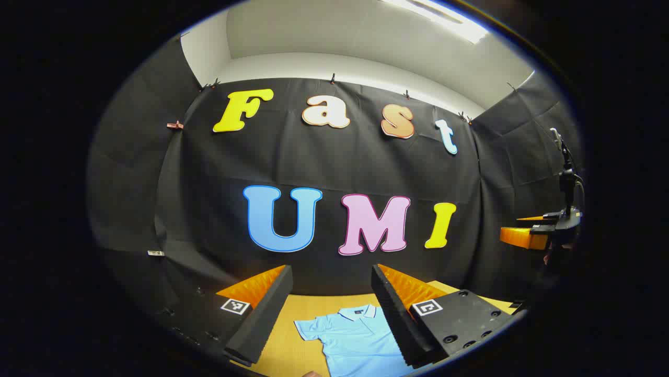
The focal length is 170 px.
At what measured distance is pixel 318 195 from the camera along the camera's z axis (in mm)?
681

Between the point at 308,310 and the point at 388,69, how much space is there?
2233mm

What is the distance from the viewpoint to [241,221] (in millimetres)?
617

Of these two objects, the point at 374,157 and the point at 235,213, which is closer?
the point at 235,213

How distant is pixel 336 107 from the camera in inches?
31.60

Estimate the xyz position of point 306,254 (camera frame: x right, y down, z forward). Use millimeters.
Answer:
(-120, 302, 660)

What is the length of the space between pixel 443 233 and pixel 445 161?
0.493 metres

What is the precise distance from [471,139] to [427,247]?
107.1cm

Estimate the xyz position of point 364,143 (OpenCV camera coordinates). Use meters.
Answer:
(0.148, -0.269, 0.779)

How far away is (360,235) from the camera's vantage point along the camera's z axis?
27.59 inches

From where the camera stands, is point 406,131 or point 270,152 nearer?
point 270,152

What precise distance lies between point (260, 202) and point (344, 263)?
0.467 meters

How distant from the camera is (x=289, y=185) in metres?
0.672

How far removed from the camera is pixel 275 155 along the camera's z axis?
67.8 centimetres

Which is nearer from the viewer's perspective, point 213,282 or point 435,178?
point 213,282

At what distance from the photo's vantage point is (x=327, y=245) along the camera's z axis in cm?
67.4

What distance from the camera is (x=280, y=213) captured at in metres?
0.655
